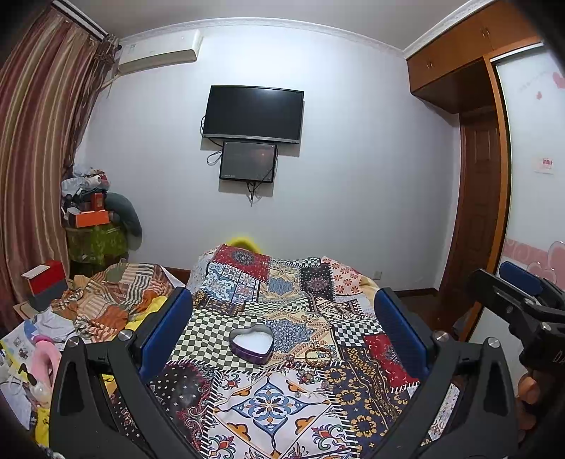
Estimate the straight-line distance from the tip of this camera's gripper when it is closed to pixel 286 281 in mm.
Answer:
804

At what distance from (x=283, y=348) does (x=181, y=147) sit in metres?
1.600

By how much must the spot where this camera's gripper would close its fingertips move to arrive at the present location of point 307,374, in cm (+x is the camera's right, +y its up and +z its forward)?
(4.6, -23.6, 20.1)

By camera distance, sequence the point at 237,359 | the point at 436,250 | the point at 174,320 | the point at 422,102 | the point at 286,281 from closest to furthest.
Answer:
the point at 174,320 → the point at 237,359 → the point at 286,281 → the point at 422,102 → the point at 436,250

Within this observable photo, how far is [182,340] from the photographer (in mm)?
392

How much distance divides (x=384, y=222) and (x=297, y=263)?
43.89 inches

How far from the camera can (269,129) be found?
1.461 m

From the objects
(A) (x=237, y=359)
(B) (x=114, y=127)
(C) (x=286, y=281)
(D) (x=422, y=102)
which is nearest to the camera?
(A) (x=237, y=359)

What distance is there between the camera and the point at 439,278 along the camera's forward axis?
6.212 feet

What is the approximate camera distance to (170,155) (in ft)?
4.892

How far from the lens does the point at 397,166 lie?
1.664 m

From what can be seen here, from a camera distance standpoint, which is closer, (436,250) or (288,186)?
(288,186)

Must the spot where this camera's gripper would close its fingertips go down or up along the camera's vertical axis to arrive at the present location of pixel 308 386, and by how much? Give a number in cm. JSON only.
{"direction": "down", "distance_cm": 23.9}

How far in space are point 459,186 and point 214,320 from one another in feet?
7.844

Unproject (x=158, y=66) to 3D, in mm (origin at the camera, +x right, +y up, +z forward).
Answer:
(-1129, 1454, 1313)

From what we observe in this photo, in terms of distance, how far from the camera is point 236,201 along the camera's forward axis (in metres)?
1.613

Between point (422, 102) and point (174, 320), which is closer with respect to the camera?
point (174, 320)

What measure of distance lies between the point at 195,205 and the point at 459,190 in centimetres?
250.9

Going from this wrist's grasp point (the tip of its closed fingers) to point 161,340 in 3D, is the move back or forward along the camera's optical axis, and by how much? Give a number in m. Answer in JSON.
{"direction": "back", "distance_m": 0.058}

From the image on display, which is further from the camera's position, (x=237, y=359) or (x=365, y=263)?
(x=365, y=263)

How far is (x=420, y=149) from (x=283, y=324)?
1.972m

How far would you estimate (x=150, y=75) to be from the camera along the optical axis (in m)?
1.322

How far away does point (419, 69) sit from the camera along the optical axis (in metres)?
1.304

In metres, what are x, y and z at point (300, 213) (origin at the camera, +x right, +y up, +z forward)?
(0.136, 0.106, 1.676)

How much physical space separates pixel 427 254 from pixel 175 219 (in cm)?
237.8

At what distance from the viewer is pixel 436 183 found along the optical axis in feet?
5.667

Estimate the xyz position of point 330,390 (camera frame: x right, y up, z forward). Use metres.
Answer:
(0.080, -0.276, 0.285)
